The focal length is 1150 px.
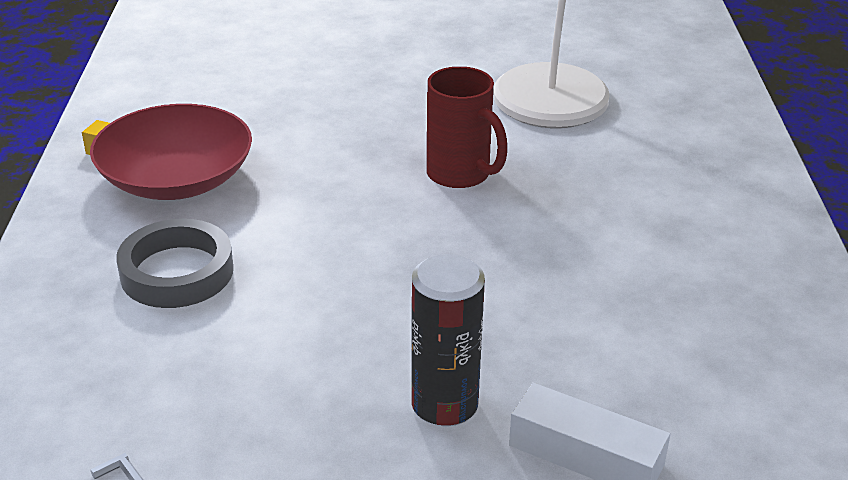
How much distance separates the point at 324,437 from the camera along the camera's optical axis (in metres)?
0.887

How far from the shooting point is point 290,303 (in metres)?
1.017

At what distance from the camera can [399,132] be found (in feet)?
4.108

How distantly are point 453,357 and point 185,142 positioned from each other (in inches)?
19.34

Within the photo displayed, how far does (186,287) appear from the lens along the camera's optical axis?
100.1cm

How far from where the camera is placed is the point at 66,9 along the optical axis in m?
2.958

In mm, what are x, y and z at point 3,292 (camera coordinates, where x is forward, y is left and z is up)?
(1025, 374, -47)

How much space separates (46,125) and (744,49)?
5.313 ft

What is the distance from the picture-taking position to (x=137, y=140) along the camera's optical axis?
3.937 ft

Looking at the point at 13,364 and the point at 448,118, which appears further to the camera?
the point at 448,118

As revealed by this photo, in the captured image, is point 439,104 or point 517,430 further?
point 439,104

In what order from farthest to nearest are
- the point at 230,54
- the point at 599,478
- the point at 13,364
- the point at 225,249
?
the point at 230,54 > the point at 225,249 > the point at 13,364 > the point at 599,478

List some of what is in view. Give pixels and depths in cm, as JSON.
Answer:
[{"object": "mug", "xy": [462, 127], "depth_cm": 112.4}, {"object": "can", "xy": [446, 339], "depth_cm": 83.9}]

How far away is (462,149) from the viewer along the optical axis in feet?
3.736

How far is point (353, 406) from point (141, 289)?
228 mm

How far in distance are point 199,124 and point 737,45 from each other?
0.669m

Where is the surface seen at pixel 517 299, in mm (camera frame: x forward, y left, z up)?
(1024, -83, -53)

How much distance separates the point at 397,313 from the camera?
100.7 centimetres
